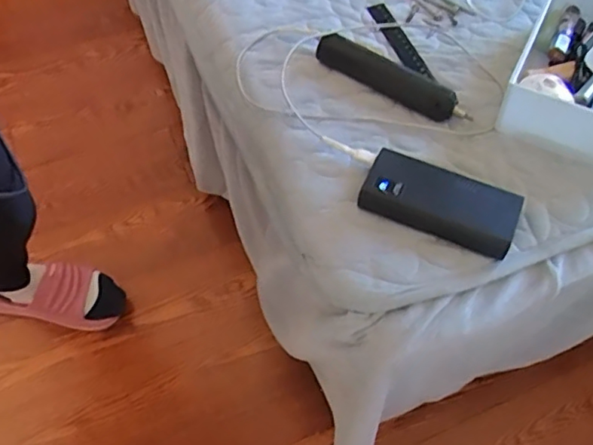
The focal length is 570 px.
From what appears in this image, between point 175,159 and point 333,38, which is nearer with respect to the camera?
point 333,38

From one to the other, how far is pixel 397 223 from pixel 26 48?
1.198m

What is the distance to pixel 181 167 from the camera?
3.681 ft

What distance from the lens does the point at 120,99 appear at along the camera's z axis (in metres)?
1.185

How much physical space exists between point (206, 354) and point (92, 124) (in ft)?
1.722

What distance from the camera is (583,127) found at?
0.528m

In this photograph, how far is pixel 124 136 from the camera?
1.145m

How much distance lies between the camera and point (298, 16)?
67.1 cm

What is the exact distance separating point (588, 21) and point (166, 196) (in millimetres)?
757

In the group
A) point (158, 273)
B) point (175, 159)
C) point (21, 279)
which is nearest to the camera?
point (21, 279)

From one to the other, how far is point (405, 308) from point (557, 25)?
401 millimetres

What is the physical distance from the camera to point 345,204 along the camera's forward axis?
0.530 metres

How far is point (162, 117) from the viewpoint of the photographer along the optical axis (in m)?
1.170

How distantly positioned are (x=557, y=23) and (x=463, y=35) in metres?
0.108

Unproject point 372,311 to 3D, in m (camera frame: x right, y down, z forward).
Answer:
(0.066, 0.077, 0.487)

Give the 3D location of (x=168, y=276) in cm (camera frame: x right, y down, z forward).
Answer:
(-22.6, 9.6, 102.1)

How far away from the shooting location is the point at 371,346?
1.593 feet

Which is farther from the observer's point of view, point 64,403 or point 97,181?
point 97,181

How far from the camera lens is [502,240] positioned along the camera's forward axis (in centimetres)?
48.4

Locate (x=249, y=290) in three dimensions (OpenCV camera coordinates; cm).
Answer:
(-8.0, 11.5, 97.3)

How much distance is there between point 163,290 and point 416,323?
2.040 ft

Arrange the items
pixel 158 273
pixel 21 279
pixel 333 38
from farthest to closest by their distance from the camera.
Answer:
1. pixel 158 273
2. pixel 21 279
3. pixel 333 38

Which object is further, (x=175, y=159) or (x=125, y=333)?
(x=175, y=159)
